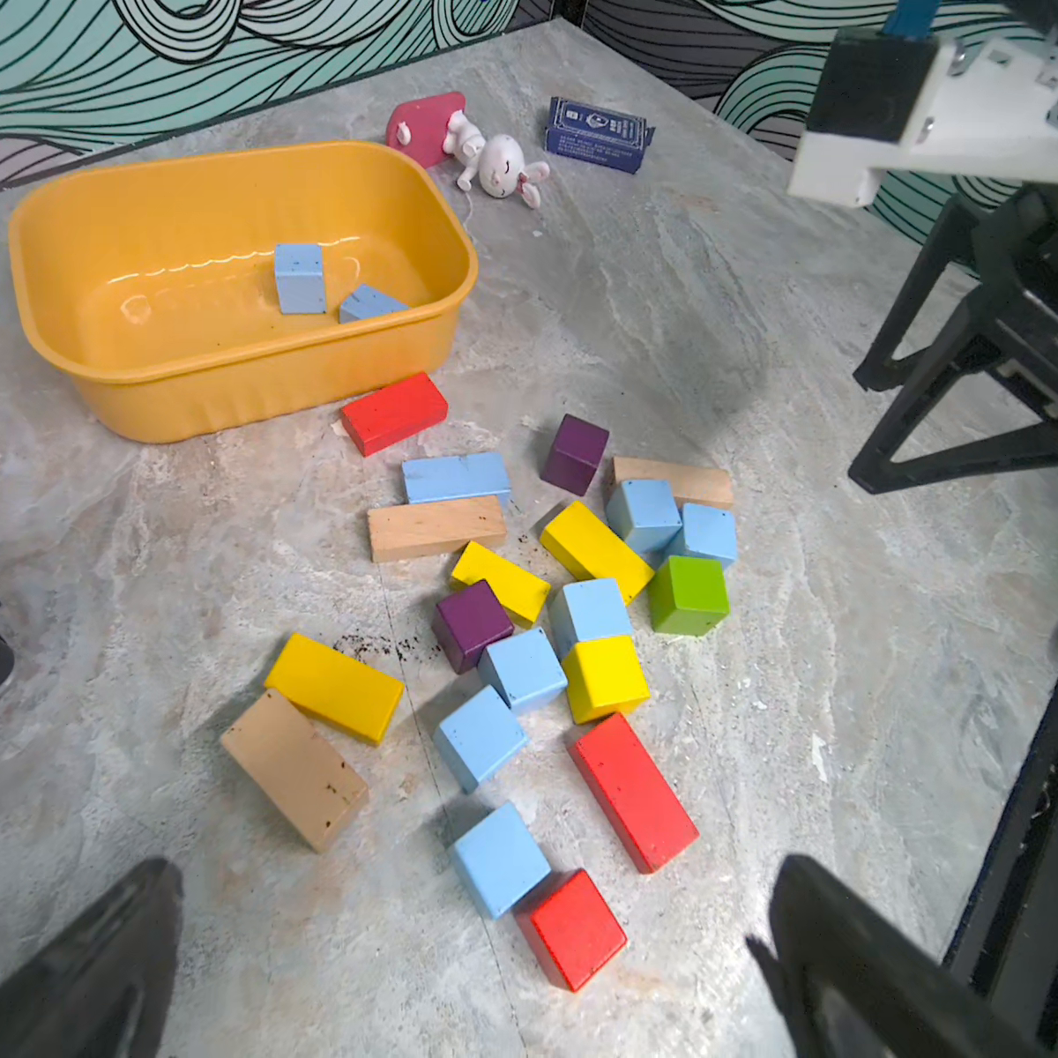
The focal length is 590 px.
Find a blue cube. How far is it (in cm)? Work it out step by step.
Location: (500, 861)
Endpoints: (465, 883), (534, 841)
Size in pixels = sqrt((534 - 465)^2 + (883 - 841)^2) = 81 px
Real size: about 3.1 cm
Distance from the camera = focal length * real size / size in pixels = 590 * 3.1 / 81 = 22.6 cm
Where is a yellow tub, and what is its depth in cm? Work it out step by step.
Location: (142, 248)
Endpoints: (230, 154), (264, 417)
Size in pixels = sqrt((264 - 230)^2 + (417 - 154)^2) = 265 px
Real size: about 16.9 cm
Distance from the camera = focal length * real size / size in pixels = 590 * 16.9 / 265 = 37.6 cm
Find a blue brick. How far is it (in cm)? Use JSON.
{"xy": [301, 280], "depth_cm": 38.4}
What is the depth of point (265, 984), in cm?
23.3
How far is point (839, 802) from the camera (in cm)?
29.9
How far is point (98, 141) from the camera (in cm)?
48.9
